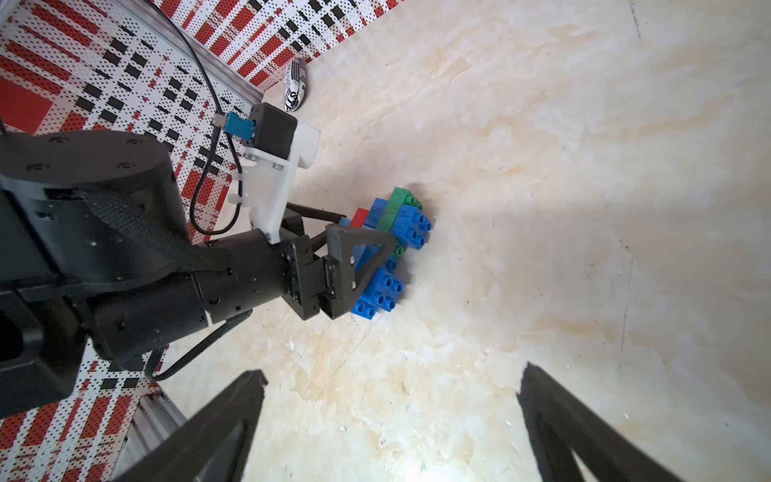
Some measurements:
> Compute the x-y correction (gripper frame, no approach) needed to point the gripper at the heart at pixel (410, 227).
Move the gripper 2.0 cm to the right and 2.3 cm down.
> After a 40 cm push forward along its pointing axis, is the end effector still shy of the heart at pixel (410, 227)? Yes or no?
No.
